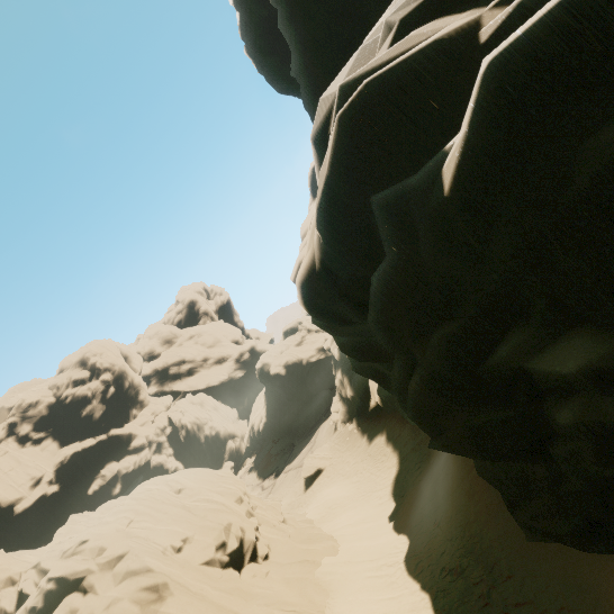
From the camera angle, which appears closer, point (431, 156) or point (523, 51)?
point (523, 51)

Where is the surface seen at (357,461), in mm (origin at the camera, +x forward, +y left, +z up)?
(29695, -4203, -12673)

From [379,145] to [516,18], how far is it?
5.00 ft

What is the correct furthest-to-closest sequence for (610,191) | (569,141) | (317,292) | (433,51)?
1. (317,292)
2. (433,51)
3. (569,141)
4. (610,191)

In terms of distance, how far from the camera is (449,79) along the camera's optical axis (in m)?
3.32

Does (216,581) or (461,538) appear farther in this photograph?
(216,581)

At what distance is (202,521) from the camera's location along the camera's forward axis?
18.6 m

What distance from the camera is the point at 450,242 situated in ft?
10.0

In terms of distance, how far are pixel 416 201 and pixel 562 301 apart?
1.42 meters

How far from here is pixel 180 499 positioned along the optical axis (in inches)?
798

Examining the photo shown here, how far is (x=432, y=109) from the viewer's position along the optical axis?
349 cm

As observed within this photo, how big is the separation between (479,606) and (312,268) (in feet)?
36.1

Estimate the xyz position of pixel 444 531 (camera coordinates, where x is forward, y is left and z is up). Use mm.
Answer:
(13428, -5193, -8380)

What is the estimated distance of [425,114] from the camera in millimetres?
3529

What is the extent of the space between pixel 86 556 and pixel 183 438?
48019 millimetres

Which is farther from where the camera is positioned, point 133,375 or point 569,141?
point 133,375

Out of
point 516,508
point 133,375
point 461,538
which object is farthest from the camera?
point 133,375

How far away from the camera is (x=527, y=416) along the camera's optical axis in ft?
11.0

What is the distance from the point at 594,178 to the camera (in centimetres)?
201

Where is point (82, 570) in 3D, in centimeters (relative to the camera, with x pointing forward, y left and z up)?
(1700, 1005, -1187)

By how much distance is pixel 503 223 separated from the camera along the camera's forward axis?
8.18ft

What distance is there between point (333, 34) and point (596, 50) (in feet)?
67.4

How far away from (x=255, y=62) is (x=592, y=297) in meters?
54.9
